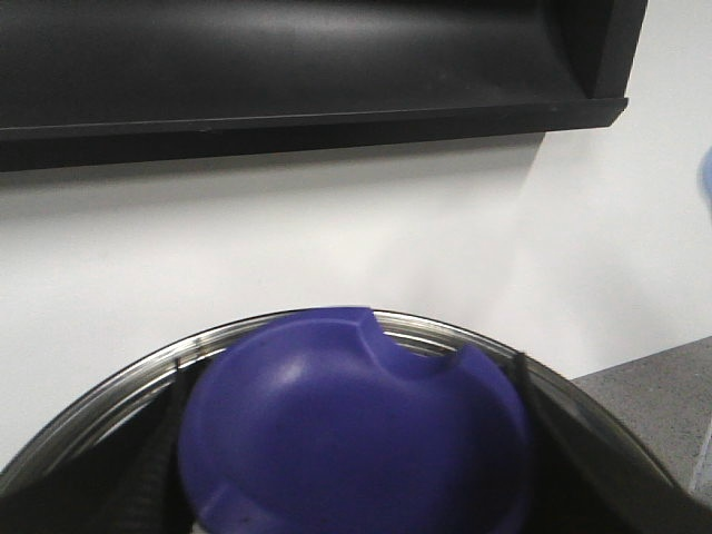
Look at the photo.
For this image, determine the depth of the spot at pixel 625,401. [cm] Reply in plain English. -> The spot at pixel 625,401 has a depth from the camera of 59.2cm.
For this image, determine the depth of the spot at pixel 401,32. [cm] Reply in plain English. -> The spot at pixel 401,32 has a depth from the camera of 37.0cm.
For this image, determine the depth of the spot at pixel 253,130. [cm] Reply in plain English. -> The spot at pixel 253,130 has a depth from the camera of 31.5cm.
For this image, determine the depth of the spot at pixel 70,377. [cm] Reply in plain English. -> The spot at pixel 70,377 has a depth from the camera of 38.6cm.
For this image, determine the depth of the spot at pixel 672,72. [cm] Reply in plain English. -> The spot at pixel 672,72 has a depth from the camera of 52.2cm.
